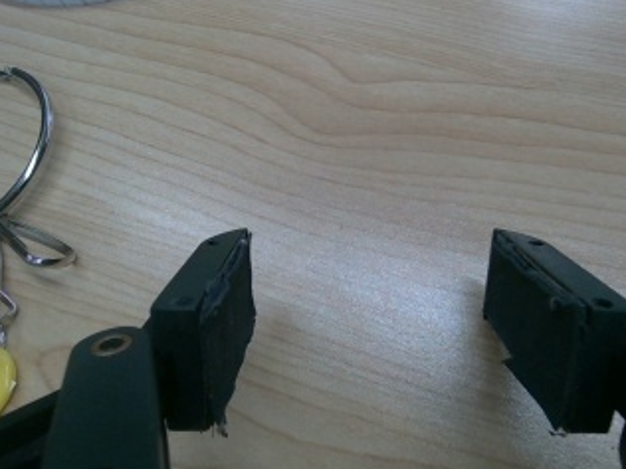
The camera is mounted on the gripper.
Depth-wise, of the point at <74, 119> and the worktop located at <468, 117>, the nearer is the worktop located at <468, 117>.
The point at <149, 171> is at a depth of 14.5 cm.
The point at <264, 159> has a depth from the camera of 14.1 cm.
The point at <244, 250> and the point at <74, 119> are 11.3 cm apart.
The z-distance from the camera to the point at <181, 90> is 16.1 cm.
